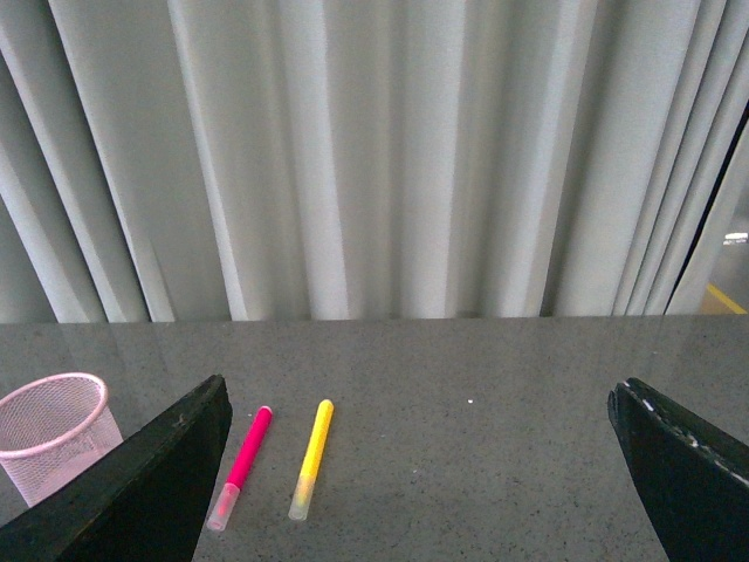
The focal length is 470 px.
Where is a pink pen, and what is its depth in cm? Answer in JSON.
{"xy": [235, 480], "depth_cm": 41.0}
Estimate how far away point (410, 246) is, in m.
0.644
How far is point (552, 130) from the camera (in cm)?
51.8
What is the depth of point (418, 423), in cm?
48.0
